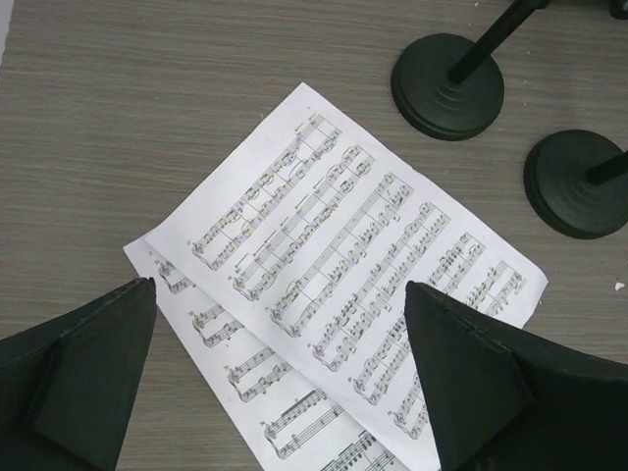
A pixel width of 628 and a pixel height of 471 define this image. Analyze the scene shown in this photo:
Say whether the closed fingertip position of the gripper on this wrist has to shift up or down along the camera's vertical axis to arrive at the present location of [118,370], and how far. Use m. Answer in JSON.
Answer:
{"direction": "down", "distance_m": 0.018}

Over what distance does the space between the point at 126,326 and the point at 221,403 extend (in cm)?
24.0

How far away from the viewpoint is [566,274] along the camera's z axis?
1.327 ft

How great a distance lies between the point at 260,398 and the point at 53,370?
0.273 m

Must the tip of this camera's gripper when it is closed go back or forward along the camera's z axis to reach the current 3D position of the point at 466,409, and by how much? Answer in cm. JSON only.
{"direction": "back", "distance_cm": 5.0}

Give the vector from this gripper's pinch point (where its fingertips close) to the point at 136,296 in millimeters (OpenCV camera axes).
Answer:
(-42, 0, -23)

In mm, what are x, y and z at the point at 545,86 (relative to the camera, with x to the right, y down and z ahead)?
(238, -153, 451)

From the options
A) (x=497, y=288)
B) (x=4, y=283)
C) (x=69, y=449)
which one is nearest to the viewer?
(x=69, y=449)

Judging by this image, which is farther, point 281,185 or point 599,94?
point 599,94

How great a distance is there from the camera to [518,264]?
38.9 centimetres

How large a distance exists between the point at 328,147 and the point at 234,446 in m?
0.265

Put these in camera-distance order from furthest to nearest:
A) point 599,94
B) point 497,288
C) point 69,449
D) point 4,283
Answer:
point 599,94, point 497,288, point 4,283, point 69,449

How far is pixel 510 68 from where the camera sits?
44.9 cm

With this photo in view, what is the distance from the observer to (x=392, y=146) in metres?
0.408

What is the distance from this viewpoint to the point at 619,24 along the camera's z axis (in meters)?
0.485

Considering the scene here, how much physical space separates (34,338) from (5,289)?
1.003 feet

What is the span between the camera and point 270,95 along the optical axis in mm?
398

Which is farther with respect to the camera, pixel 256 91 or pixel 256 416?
pixel 256 91

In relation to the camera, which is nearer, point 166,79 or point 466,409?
point 466,409

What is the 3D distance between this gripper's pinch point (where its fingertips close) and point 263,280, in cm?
20.9

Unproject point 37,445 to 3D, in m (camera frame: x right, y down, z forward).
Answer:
(-0.051, 0.039, 0.074)

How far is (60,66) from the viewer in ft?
1.221

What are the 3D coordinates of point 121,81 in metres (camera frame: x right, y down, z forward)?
(-0.177, -0.141, 0.378)

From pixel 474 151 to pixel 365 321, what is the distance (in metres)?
0.199

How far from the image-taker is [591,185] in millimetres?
409

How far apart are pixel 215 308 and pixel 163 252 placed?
0.064m

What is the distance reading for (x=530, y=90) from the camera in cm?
44.6
